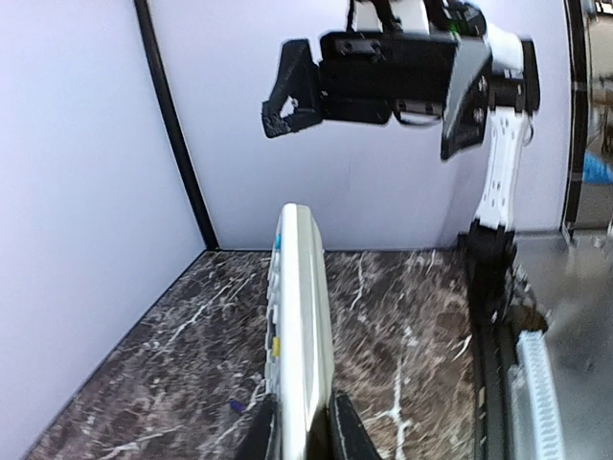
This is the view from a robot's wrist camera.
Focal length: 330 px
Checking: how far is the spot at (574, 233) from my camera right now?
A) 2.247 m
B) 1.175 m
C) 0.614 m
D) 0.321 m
C) 0.614 m
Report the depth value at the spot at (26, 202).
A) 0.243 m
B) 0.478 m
B) 0.478 m
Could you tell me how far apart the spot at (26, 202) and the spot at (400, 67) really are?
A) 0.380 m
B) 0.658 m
B) 0.658 m
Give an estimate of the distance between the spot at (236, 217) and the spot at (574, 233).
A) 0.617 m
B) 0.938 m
B) 0.938 m
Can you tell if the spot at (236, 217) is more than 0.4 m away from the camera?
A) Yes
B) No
A) Yes
